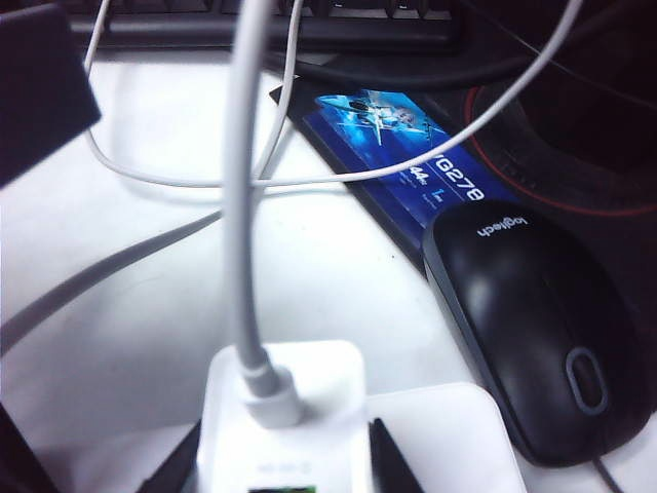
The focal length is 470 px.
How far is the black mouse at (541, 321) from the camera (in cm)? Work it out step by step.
True size: about 9.2 cm
Edge pixels: (479, 201), (609, 450)
Apparent size = sqrt((609 - 479)^2 + (450 - 201)^2) = 281 px
Distance = focal length * true size / apparent size = 470 * 9.2 / 281 = 15.4 cm
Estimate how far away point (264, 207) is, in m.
0.22
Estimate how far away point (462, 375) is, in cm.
17.8
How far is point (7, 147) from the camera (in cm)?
9.1
